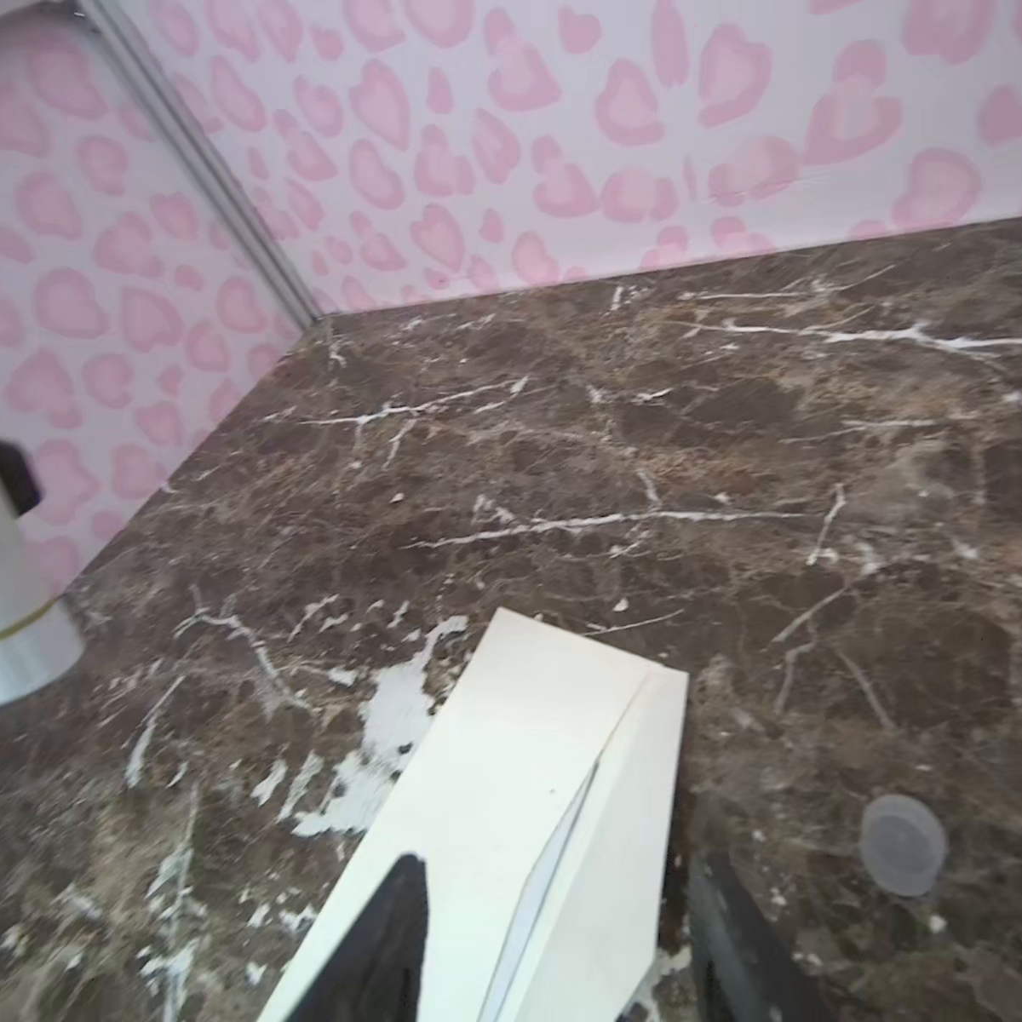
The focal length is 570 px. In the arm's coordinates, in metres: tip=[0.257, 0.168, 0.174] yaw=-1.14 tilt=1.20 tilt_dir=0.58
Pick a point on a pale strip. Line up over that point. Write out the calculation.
Pale strip: at (550, 854)
Where the gripper would land: (713, 944)
Error right in the picture ≈ -0.066 m
Error up in the picture ≈ 0.034 m
Picture right, in the arm's axes = (cos(yaw), sin(yaw)) = (cos(-1.14), sin(-1.14)) = (0.418, -0.909)
Picture up, in the arm's axes = (-sin(yaw), cos(yaw)) = (0.909, 0.418)
Move = error right · picture right + error up · picture up = -0.066 · (0.418, -0.909) + 0.034 · (0.909, 0.418) = (0.003, 0.074) m
Target = tip + move = (0.257, 0.168) + (0.003, 0.074) = (0.260, 0.242) m
Length of the move = √(0.003² + 0.074²) = 0.074 m
Lined up to begin with (within 0.02 m)? 0.074 ≥ 0.02, so no
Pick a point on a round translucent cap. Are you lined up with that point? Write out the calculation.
Round translucent cap: at (901, 846)
Where the gripper would land: (713, 944)
Error right in the picture ≈ 0.075 m
Error up in the picture ≈ 0.025 m
Picture right, in the arm's axes = (cos(yaw), sin(yaw)) = (cos(-1.14), sin(-1.14)) = (0.418, -0.909)
Picture up, in the arm's axes = (-sin(yaw), cos(yaw)) = (0.909, 0.418)
Move = error right · picture right + error up · picture up = 0.075 · (0.418, -0.909) + 0.025 · (0.909, 0.418) = (0.054, -0.058) m
Target = tip + move = (0.257, 0.168) + (0.054, -0.058) = (0.311, 0.110) m
Length of the move = √(0.054² + (-0.058)²) = 0.079 m
Lined up (within 0.02 m)? 0.079 ≥ 0.02, so no
